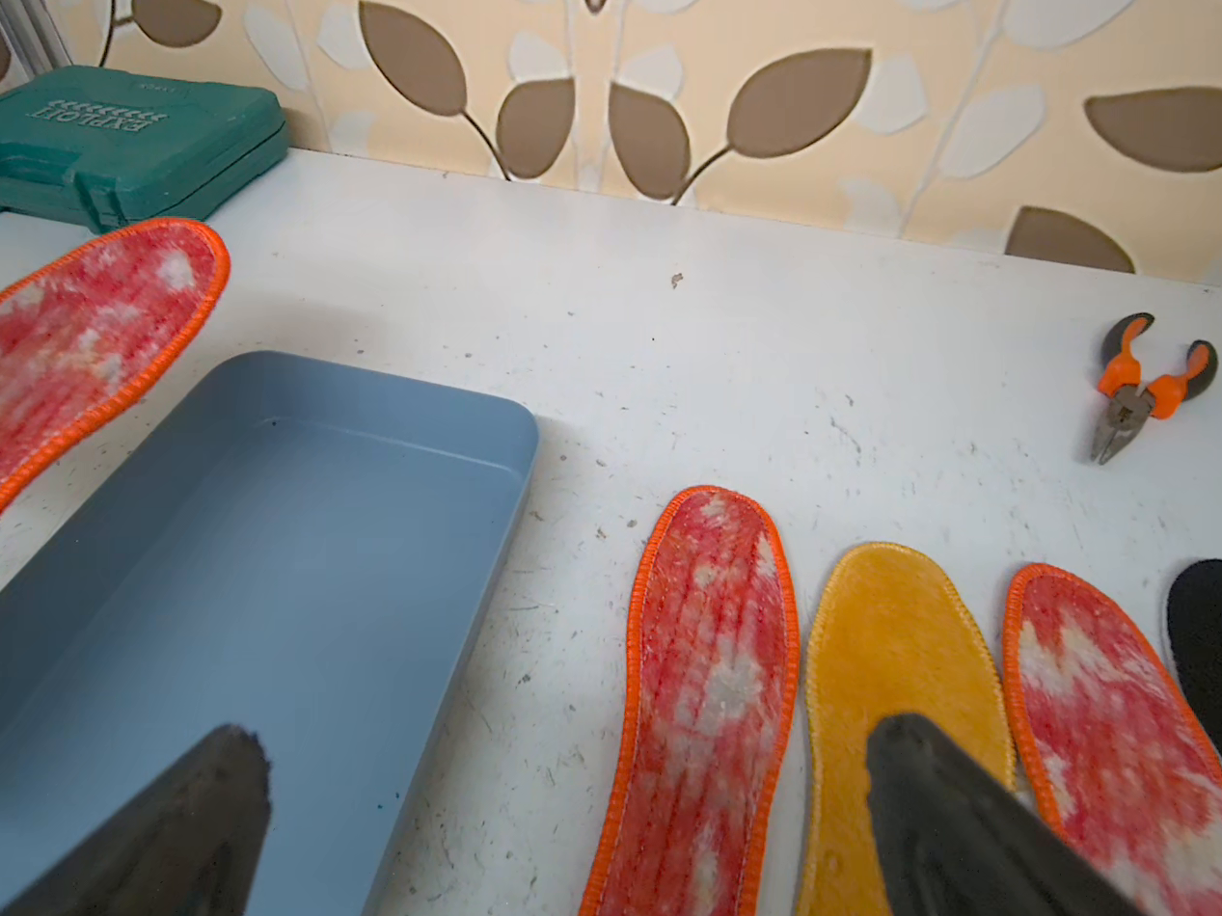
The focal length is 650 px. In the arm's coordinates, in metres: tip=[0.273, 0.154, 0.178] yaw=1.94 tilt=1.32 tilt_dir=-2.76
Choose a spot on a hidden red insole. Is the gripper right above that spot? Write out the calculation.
Hidden red insole: pixel (712, 630)
Where the gripper would land: below the image
Gap right in the image ≈ 0.065 m
Gap up in the image ≈ 0.118 m
Image right, in the arm's axes = (cos(yaw), sin(yaw)) = (cos(1.94), sin(1.94)) = (-0.361, 0.933)
Image up, in the arm's axes = (-sin(yaw), cos(yaw)) = (-0.933, -0.361)
Move = gap right * image right + gap up * image up = 0.065 * (-0.361, 0.933) + 0.118 * (-0.933, -0.361) = (-0.134, 0.018) m
Goal = tip + move = (0.273, 0.154) + (-0.134, 0.018) = (0.139, 0.172) m
Distance to move = sqrt((-0.134)^2 + 0.018^2) = 0.135 m
Lined up (within 0.02 m)? 0.135 >= 0.02, so no
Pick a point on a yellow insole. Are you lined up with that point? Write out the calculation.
Yellow insole: pixel (899, 654)
Where the gripper would land: below the image
Gap right in the image ≈ 0.144 m
Gap up in the image ≈ 0.107 m
Image right, in the arm's axes = (cos(yaw), sin(yaw)) = (cos(1.94), sin(1.94)) = (-0.361, 0.933)
Image up, in the arm's axes = (-sin(yaw), cos(yaw)) = (-0.933, -0.361)
Move = gap right * image right + gap up * image up = 0.144 * (-0.361, 0.933) + 0.107 * (-0.933, -0.361) = (-0.152, 0.096) m
Goal = tip + move = (0.273, 0.154) + (-0.152, 0.096) = (0.121, 0.250) m
Distance to move = sqrt((-0.152)^2 + 0.096^2) = 0.180 m
Lined up (within 0.02 m)? 0.180 >= 0.02, so no
